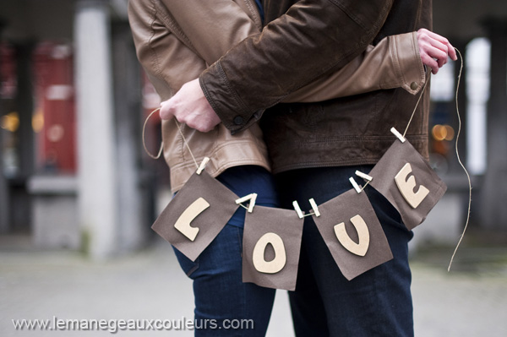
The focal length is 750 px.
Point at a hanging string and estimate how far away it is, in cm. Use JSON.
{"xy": [460, 163], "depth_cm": 147.9}
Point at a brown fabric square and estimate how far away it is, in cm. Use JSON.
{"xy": [411, 186], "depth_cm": 142.7}
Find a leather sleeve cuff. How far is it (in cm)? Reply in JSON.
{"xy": [226, 100], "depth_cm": 136.9}
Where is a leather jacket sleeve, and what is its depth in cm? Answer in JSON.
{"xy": [370, 72], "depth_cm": 138.5}
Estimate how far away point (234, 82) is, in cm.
136.0
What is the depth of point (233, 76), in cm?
135.7
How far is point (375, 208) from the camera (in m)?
1.43
